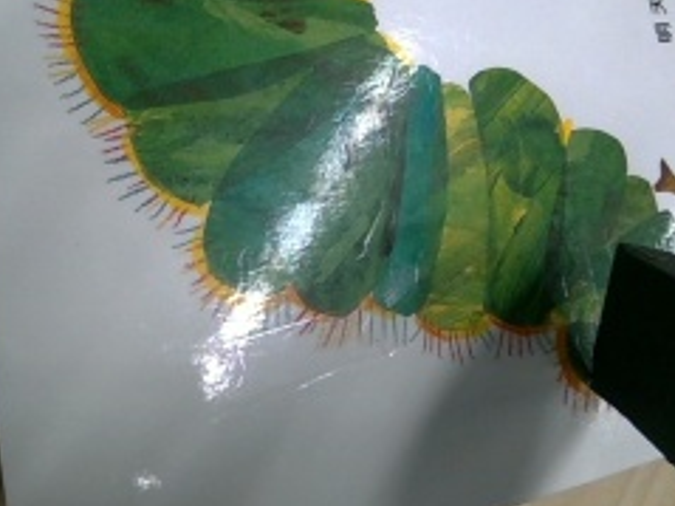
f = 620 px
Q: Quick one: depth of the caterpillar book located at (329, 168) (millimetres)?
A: About 81mm
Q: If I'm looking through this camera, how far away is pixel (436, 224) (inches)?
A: About 3.8in
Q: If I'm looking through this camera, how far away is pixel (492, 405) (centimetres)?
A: About 9.4cm
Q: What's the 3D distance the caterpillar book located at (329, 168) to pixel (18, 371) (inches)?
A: About 1.8in
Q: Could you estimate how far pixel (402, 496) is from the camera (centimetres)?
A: About 8.4cm
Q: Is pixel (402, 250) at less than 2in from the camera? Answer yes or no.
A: No
